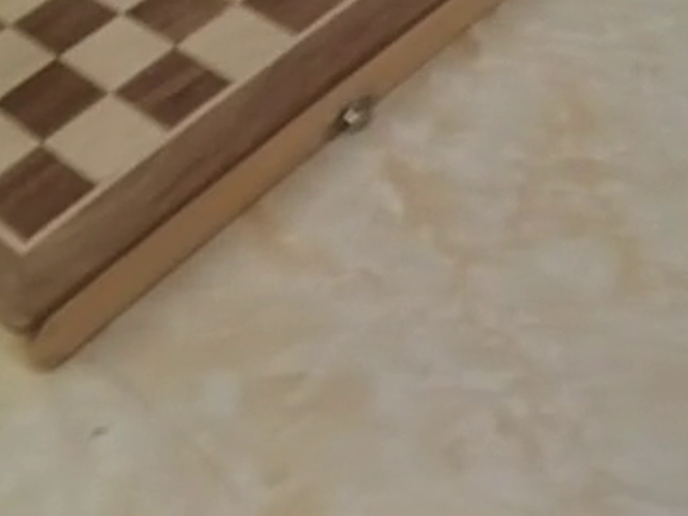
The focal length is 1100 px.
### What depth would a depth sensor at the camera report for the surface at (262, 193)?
About 37.5 centimeters.

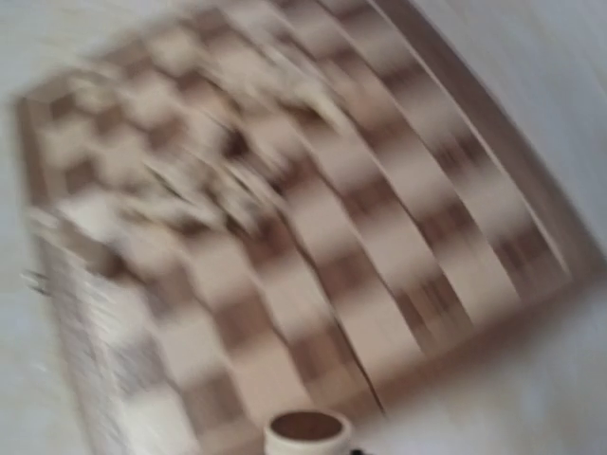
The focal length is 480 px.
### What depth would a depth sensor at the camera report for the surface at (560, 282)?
About 23.0 centimeters.

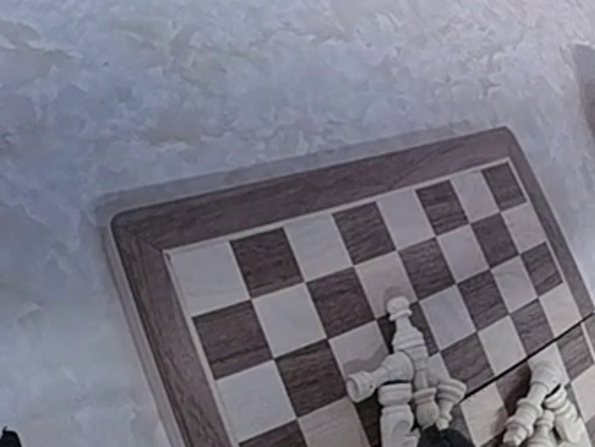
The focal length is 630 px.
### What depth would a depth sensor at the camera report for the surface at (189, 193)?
About 32.3 centimeters.

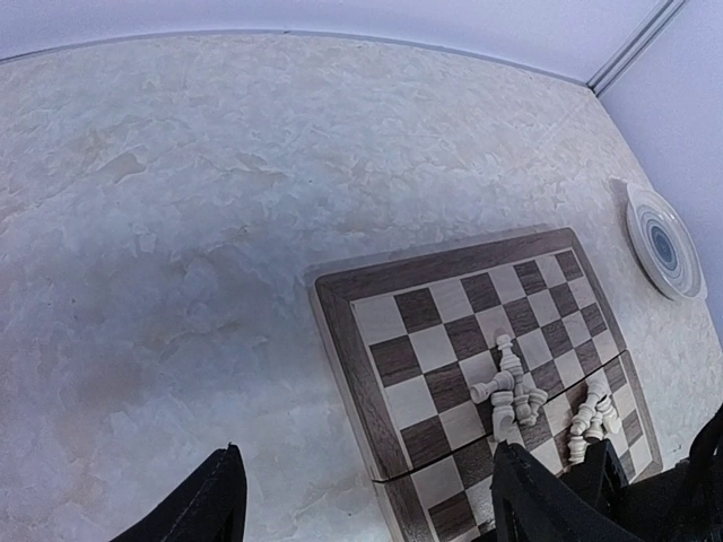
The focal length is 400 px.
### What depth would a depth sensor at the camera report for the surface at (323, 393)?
About 26.5 centimeters.

